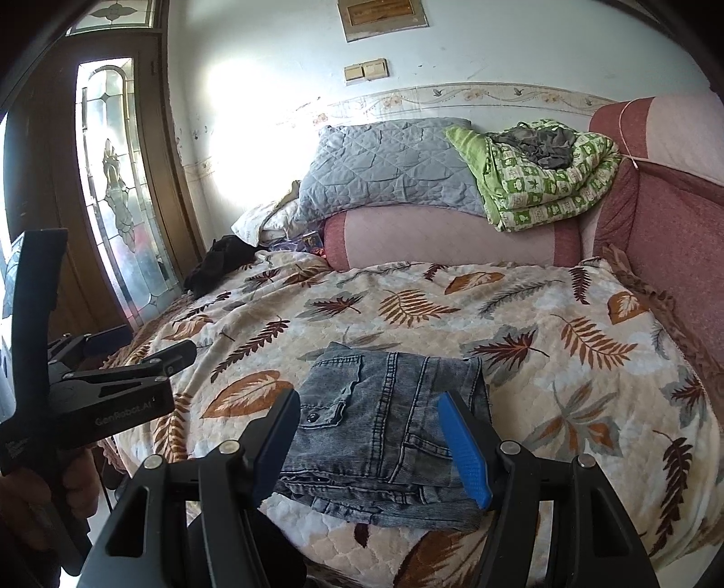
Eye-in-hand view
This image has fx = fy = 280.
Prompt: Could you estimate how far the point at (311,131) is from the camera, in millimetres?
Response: 933

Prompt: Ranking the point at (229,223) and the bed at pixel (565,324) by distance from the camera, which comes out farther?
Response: point at (229,223)

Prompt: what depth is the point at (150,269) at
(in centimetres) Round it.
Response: 103

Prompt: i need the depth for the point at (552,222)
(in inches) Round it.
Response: 24

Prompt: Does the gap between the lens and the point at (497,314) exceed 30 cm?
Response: yes

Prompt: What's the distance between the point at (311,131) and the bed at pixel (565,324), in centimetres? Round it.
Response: 110

